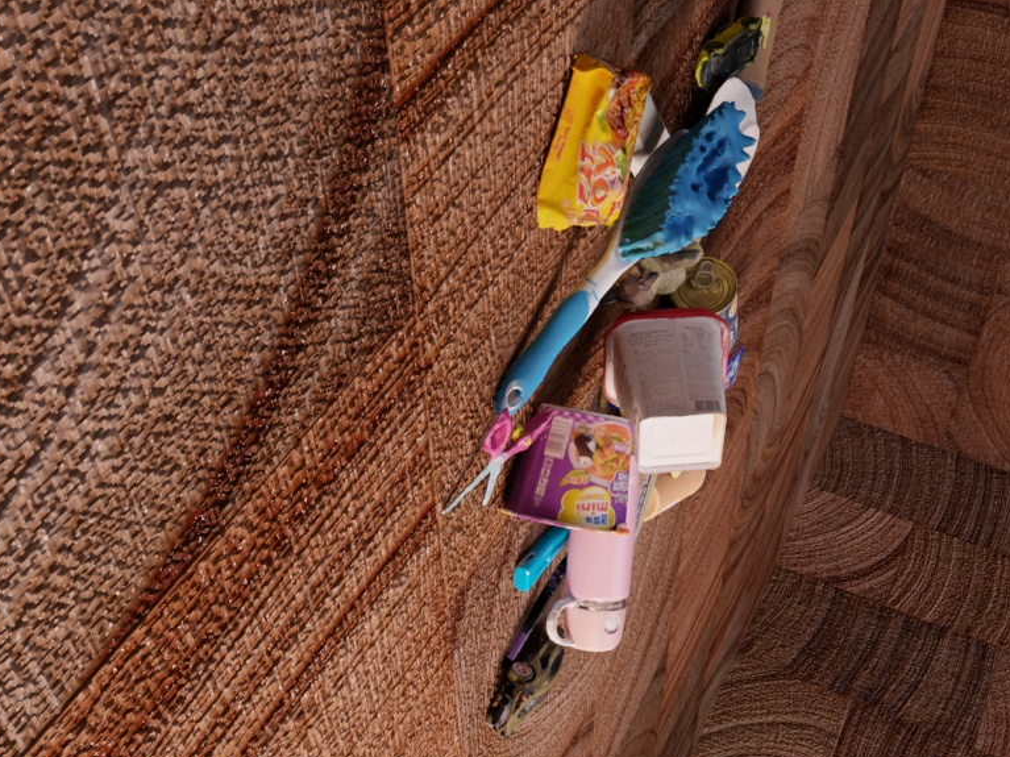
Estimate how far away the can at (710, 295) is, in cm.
135.6
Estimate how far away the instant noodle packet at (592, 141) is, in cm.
90.5
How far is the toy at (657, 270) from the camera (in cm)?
113.3
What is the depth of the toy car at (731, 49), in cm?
117.2
